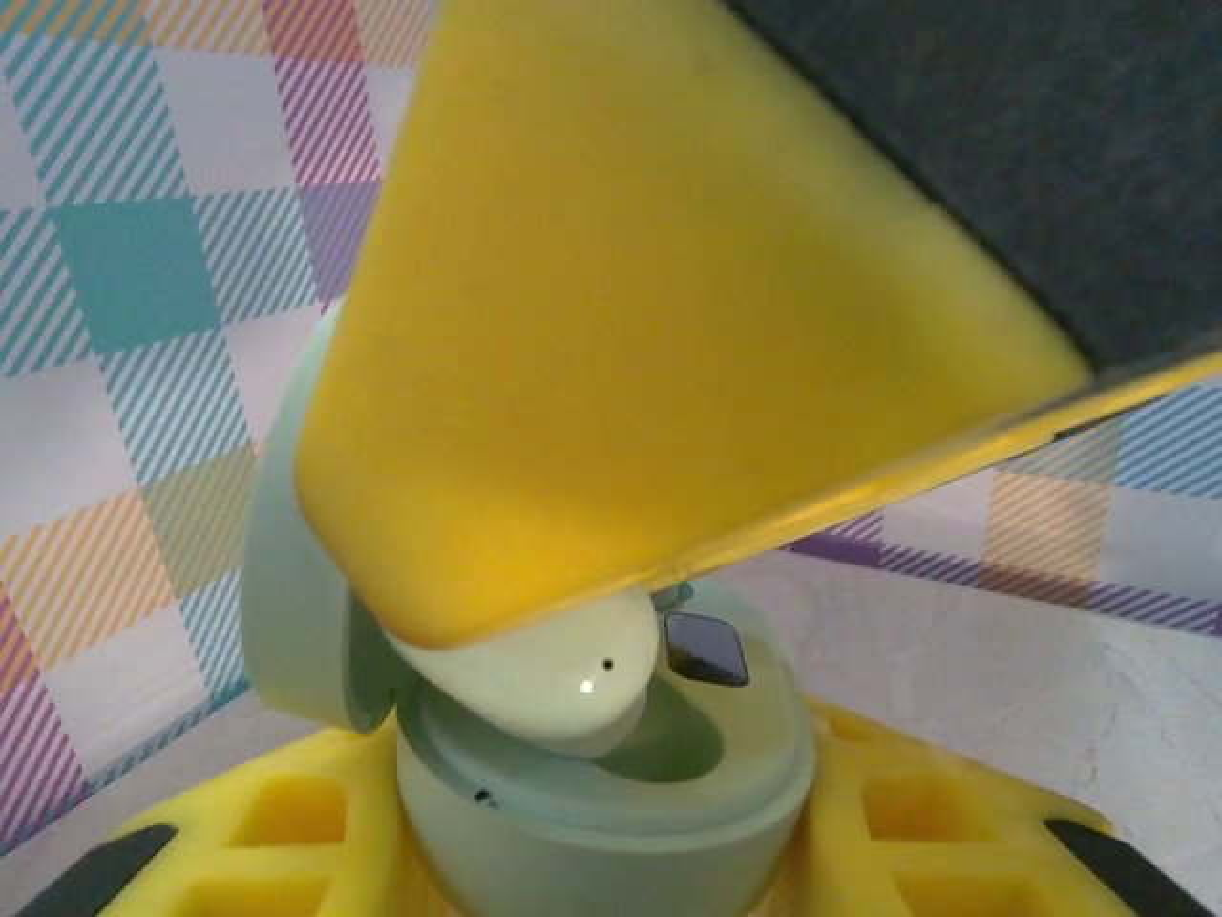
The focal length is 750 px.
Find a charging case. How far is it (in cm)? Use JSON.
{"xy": [673, 826], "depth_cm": 5.5}
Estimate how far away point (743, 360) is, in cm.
2.9
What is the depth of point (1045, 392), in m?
0.025
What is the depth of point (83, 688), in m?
0.473
